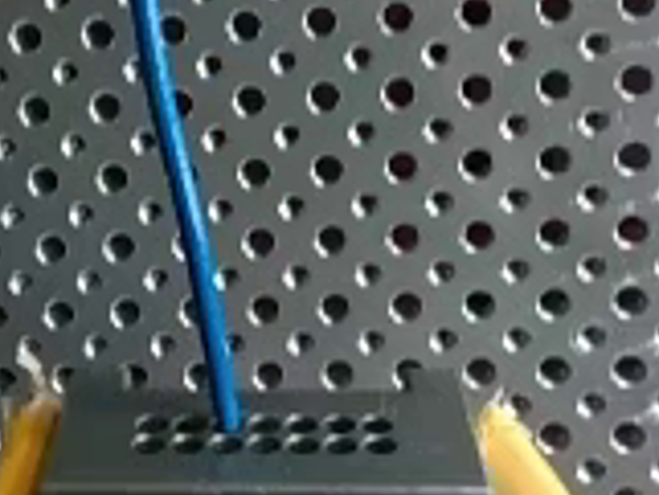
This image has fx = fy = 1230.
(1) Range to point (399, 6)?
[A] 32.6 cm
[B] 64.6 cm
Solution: [A]
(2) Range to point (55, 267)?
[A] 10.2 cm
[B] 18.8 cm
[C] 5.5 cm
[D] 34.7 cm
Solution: [D]
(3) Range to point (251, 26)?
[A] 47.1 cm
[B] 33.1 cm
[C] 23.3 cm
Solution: [B]
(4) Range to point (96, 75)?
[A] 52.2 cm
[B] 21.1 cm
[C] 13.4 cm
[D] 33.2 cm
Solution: [D]
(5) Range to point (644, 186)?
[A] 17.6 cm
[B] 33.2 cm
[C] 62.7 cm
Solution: [B]
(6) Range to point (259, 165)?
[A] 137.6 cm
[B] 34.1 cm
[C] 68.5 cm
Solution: [B]
